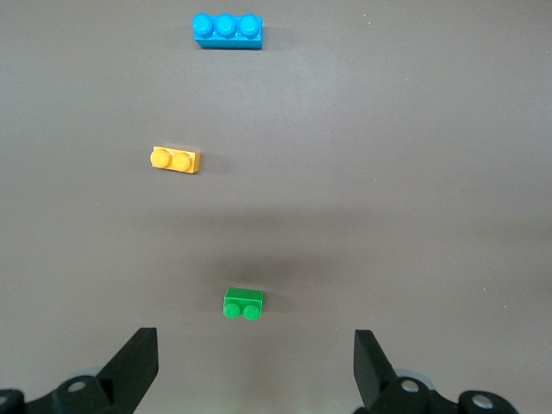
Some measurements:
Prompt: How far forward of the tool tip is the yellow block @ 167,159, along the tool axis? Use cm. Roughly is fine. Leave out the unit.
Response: 34

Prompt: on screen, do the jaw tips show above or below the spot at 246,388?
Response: above

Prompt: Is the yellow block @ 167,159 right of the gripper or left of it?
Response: left

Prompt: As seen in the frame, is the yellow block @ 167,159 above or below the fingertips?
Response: above

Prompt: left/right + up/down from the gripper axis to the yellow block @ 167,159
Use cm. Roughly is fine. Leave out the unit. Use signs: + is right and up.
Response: [-15, 11]

